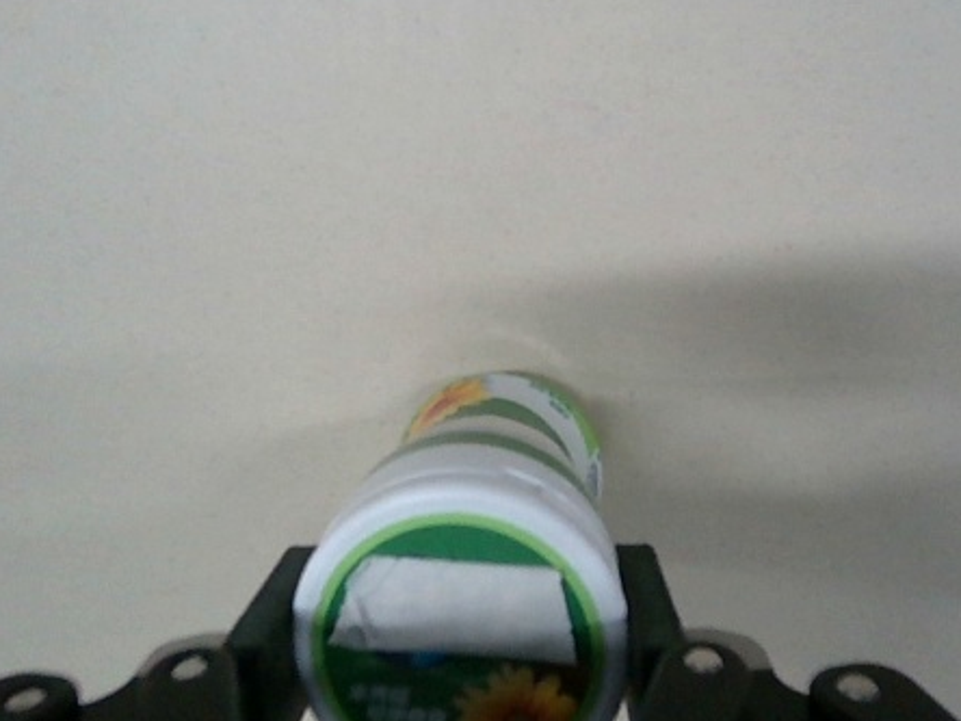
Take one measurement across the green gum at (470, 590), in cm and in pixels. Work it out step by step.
Actual size: about 4.9 cm
Opposite edges: (296, 620), (618, 565)
Size in pixels = sqrt((618 - 296)^2 + (620 - 565)^2) = 327 px
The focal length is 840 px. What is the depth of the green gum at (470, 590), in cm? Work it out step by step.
Depth = focal length * actual size / size in pixels = 840 * 4.9 / 327 = 12.6 cm
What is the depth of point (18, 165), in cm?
22.0
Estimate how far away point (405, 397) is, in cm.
21.9
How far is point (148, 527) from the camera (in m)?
0.232
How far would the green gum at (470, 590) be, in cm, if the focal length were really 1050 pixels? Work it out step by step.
Depth = focal length * actual size / size in pixels = 1050 * 4.9 / 327 = 15.7 cm
